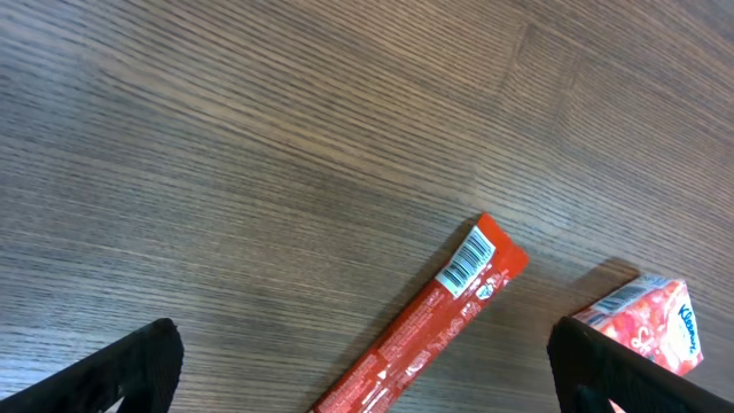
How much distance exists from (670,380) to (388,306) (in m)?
0.12

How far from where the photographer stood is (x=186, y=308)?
0.15 m

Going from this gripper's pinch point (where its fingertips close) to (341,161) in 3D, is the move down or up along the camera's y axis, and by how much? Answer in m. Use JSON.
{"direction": "up", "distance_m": 0.054}

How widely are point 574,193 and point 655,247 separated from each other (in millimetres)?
75

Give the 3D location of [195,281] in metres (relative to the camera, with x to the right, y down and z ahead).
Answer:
(-0.071, 0.030, 0.151)

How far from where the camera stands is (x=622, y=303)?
0.20m

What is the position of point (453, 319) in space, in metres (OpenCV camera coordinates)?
(0.041, 0.053, 0.177)

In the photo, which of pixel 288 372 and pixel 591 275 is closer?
pixel 288 372

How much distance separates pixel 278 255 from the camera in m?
0.16

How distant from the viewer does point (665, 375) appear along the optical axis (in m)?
0.07

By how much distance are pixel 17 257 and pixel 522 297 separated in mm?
222

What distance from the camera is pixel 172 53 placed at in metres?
0.14

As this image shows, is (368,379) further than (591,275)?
No

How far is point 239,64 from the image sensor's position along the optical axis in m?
0.14

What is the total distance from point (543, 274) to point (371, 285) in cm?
9.8

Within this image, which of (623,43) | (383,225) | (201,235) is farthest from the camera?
(623,43)

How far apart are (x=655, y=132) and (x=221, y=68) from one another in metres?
0.23

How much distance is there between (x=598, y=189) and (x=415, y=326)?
0.420 ft

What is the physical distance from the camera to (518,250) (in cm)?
19.0

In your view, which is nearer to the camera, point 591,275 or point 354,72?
point 354,72

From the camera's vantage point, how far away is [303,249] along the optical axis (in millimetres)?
162

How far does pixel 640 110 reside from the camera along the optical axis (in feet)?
0.68

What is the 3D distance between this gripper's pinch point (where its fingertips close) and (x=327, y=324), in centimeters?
8.0

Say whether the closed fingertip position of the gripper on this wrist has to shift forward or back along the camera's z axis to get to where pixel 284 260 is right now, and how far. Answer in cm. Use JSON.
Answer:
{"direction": "forward", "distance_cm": 6.6}

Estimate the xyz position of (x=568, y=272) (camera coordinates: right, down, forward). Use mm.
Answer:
(112, 37, 207)

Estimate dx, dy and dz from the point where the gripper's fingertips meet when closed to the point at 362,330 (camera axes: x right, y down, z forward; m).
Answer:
(-0.002, 0.025, 0.081)

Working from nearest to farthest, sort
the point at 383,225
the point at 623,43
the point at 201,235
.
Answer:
the point at 201,235, the point at 383,225, the point at 623,43
